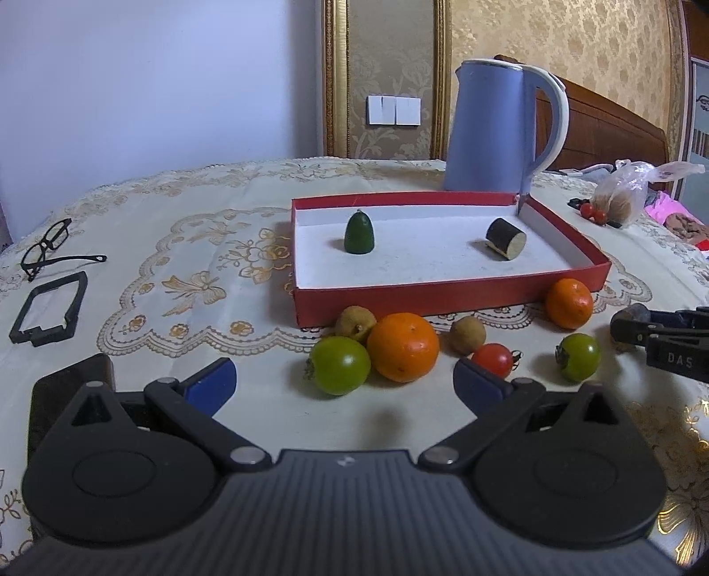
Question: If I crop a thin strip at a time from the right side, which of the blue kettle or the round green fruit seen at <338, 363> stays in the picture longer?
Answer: The round green fruit

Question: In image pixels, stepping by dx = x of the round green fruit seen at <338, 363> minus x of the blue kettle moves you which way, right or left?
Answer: Left

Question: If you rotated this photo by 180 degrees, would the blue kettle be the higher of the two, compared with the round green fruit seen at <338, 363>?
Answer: No

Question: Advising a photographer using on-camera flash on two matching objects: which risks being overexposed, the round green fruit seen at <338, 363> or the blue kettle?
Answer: The round green fruit

